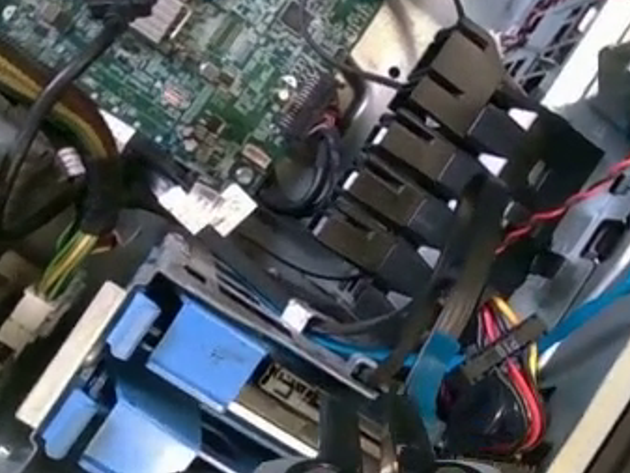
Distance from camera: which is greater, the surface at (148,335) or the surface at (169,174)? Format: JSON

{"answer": "surface at (169,174)"}

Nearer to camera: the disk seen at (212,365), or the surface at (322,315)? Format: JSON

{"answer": "disk seen at (212,365)"}

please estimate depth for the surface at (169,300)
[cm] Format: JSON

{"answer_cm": 20.6}

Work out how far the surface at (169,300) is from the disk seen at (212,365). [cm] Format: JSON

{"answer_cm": 2.2}

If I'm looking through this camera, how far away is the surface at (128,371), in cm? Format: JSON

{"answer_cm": 22.0}

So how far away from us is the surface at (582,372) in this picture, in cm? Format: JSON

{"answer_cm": 22.8}

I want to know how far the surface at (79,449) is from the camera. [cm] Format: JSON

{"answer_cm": 20.1}

